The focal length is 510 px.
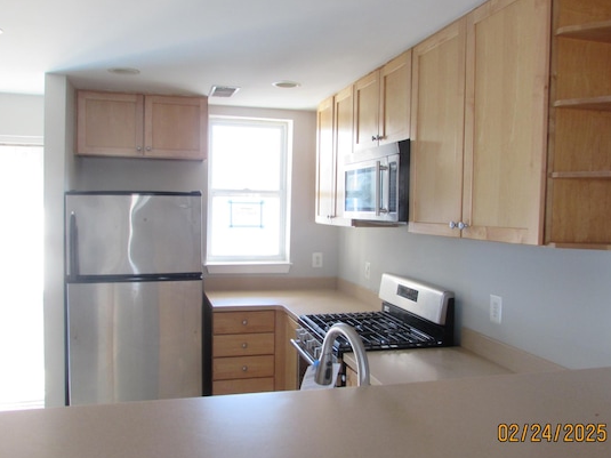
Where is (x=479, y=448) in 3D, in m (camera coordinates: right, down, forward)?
(0.25, 0.31, 0.73)

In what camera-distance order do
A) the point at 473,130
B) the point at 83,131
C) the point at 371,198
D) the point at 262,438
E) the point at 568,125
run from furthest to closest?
the point at 83,131, the point at 371,198, the point at 473,130, the point at 568,125, the point at 262,438

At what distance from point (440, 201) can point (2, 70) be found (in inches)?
102

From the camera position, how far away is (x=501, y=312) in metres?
2.19

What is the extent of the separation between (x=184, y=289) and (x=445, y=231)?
1793mm

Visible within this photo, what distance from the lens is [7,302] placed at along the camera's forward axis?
3805 millimetres

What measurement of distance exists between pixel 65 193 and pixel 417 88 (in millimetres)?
2123

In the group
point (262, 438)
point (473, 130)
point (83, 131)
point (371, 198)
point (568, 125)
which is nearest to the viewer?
point (262, 438)

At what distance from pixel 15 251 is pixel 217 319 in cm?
174

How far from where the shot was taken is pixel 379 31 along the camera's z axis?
7.24 feet

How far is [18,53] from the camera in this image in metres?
2.61

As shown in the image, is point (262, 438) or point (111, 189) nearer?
point (262, 438)

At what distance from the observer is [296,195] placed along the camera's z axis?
4.05 meters

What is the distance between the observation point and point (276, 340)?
3.39 m

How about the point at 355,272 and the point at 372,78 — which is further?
the point at 355,272

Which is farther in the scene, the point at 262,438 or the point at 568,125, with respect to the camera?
the point at 568,125

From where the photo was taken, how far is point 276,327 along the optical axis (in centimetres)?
339

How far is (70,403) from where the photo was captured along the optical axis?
3.04 metres

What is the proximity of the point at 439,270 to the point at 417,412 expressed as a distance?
1902 mm

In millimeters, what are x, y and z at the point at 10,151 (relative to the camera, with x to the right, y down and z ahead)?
(-2183, -575, 3731)

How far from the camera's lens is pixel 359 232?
148 inches

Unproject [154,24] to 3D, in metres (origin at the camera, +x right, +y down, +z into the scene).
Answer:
(-0.64, -0.87, 2.16)

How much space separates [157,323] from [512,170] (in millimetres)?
2316
